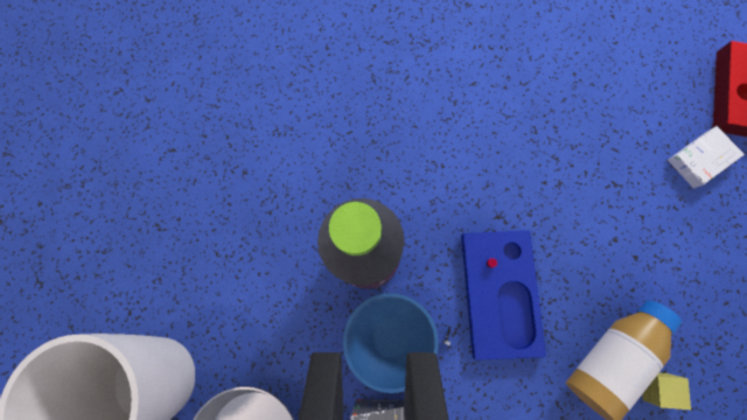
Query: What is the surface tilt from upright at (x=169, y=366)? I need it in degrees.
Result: 7°
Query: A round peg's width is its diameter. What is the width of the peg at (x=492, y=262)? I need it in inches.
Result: 0.3 in
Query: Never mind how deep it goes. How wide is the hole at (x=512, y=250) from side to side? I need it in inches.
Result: 0.7 in
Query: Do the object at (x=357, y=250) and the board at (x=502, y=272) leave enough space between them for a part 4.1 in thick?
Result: no
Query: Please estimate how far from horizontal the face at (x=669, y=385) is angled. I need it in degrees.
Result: 0°
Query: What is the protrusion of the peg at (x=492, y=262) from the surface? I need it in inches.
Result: 0.3 in
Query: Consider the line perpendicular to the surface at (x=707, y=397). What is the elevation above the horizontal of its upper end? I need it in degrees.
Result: 90°
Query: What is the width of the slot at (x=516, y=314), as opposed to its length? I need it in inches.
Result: 1.3 in
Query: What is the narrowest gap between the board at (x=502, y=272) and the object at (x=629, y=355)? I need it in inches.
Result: 0.9 in
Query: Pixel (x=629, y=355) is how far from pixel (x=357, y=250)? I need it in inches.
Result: 10.1 in
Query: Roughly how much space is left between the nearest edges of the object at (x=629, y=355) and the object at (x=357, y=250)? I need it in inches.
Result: 6.9 in
